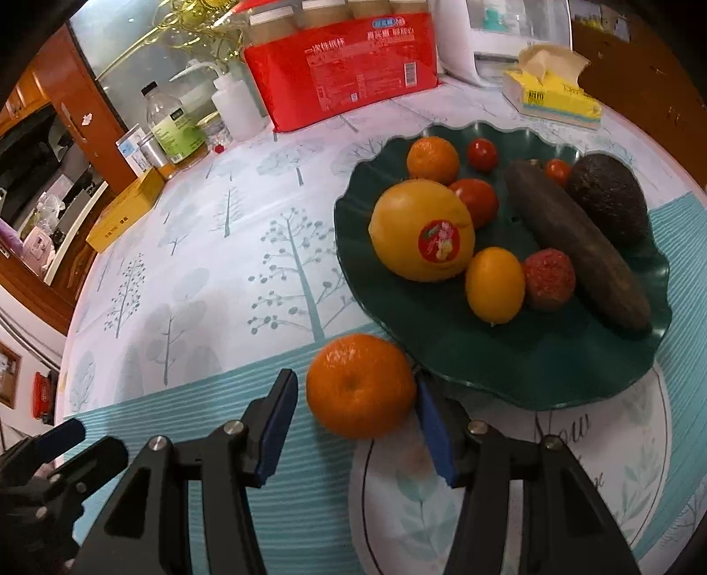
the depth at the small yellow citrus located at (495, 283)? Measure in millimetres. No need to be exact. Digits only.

110

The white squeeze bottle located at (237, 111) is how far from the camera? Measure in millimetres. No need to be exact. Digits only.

328

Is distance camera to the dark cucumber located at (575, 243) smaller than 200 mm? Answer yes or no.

Yes.

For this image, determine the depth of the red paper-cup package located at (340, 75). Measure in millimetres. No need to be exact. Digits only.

267

